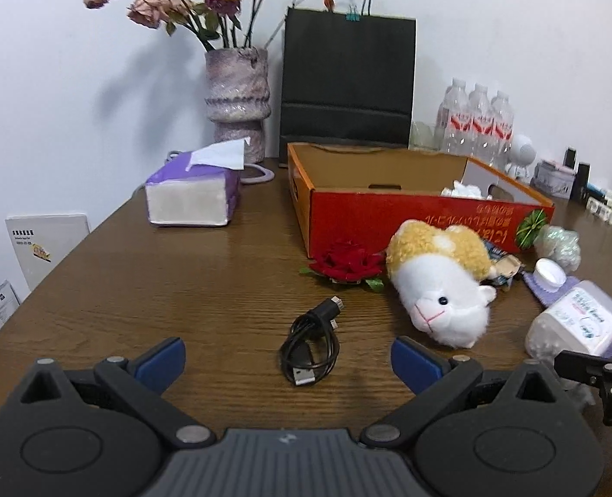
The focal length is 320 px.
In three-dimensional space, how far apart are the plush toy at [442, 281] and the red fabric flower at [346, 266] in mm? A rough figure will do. 81 mm
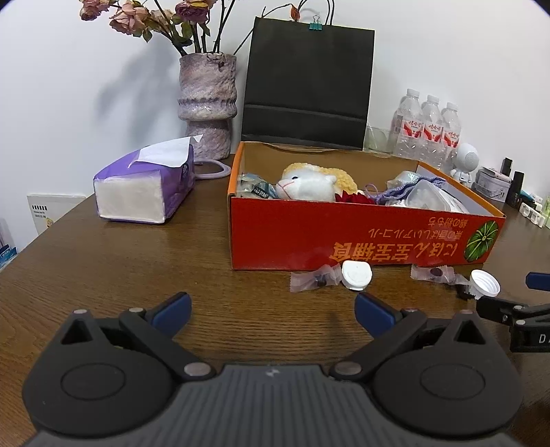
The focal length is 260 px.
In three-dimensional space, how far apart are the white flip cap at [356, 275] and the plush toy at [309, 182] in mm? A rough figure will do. 105 mm
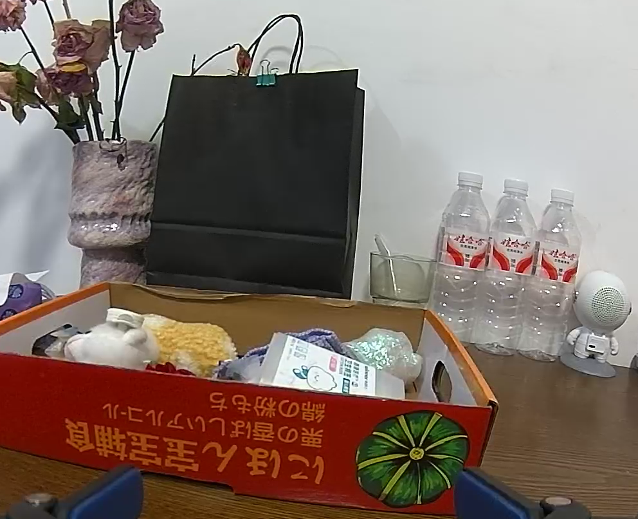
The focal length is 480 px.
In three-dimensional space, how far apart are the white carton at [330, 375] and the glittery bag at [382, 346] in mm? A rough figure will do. 145 mm
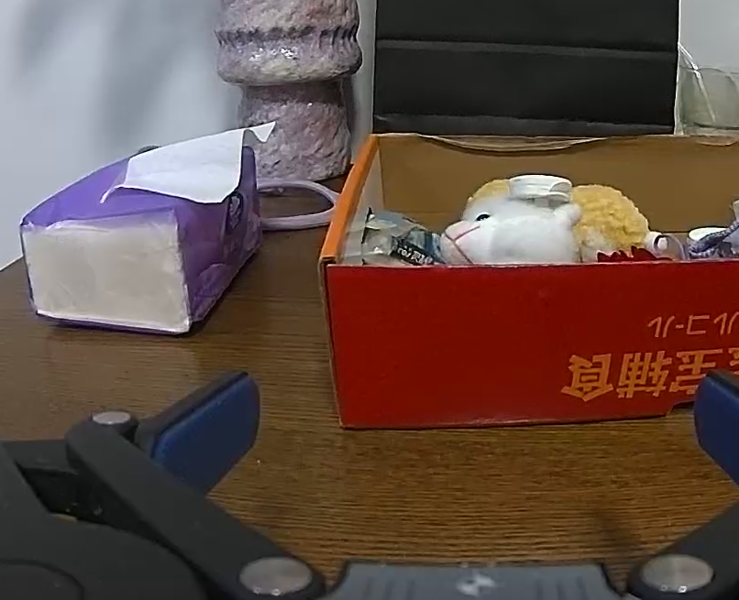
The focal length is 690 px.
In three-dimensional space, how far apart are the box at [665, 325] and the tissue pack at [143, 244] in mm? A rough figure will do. 241 mm
